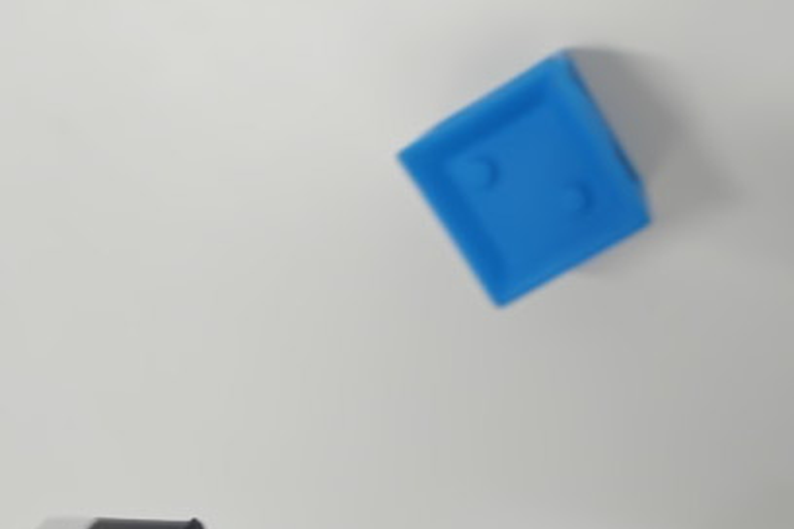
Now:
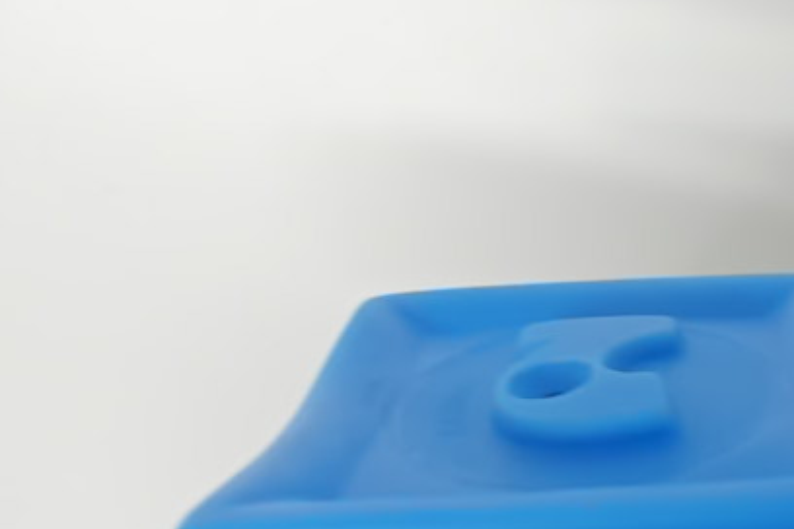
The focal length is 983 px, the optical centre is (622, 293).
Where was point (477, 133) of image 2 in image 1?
[537, 465]
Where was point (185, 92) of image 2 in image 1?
[337, 424]
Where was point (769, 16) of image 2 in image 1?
[746, 409]
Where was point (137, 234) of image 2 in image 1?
[287, 512]
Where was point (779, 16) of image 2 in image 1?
[752, 410]
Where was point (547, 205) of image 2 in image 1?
[581, 515]
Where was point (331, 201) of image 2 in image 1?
[429, 501]
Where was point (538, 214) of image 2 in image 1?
[573, 521]
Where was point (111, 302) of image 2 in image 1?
out of view
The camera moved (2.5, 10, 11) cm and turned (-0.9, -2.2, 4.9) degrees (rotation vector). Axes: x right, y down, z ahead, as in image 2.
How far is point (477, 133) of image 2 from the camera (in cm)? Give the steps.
In image 1: (537, 465)
Lens distortion: small
With the camera's turn undone = (537, 465) rotated by (0.9, 2.2, -4.9) degrees = (589, 454)
Shift in y = 454 − 133 = 321 px
Pixels from centre = 454 − 293 = 161 px
Depth = (focal length × move down − pixels from centre × move ahead) / shift = (983 × 10 − 161 × 11) / 321 = (9830 − 1771) / 321 = 8059 / 321 = 25.1 cm
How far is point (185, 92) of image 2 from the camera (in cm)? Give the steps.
In image 1: (337, 424)
Lens distortion: small
With the camera's turn undone = (337, 424) rotated by (0.9, 2.2, -4.9) degrees = (389, 429)
Shift in y = 429 − 92 = 337 px
Pixels from centre = 429 − 293 = 136 px
Depth = (focal length × move down − pixels from centre × move ahead) / shift = (983 × 10 − 136 × 11) / 337 = (9830 − 1496) / 337 = 8334 / 337 = 24.7 cm
